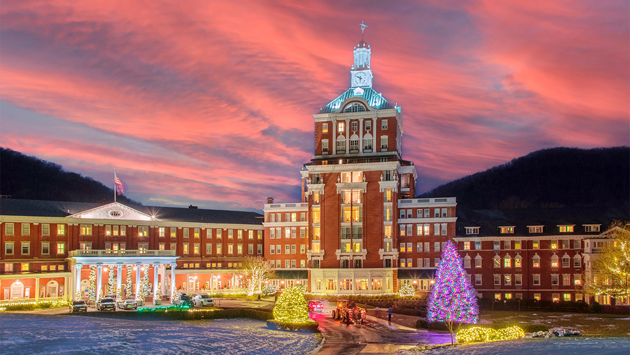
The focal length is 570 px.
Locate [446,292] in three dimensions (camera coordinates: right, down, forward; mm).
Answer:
(11773, 10280, 50625)

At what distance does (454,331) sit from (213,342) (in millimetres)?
21282

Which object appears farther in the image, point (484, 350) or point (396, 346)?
point (396, 346)

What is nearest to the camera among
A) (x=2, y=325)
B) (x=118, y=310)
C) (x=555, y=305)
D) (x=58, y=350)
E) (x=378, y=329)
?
(x=58, y=350)

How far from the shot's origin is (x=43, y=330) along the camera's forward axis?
143 feet

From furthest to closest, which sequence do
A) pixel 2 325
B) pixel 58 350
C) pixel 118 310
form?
pixel 118 310
pixel 2 325
pixel 58 350

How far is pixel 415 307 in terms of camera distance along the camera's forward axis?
73500 mm

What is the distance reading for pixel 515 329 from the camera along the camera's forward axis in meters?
46.1

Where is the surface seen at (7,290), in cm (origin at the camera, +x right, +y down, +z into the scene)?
(-4138, 1519, 7625)

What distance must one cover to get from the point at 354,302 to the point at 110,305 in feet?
95.6

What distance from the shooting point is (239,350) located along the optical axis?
140ft

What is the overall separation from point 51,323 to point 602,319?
5769 cm

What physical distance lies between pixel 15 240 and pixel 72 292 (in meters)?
12.0

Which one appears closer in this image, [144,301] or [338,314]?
[338,314]

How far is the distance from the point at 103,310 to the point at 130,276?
15.6m

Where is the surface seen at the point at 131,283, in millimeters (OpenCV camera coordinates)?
(-25823, 14859, 79500)

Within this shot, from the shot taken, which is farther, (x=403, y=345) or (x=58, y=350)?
(x=403, y=345)

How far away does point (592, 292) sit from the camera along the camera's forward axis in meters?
68.9

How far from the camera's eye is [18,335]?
40938mm

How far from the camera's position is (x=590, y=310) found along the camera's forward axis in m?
74.1

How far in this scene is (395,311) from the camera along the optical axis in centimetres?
7144

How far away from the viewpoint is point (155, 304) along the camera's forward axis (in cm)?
7362

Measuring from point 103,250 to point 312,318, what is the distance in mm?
32407
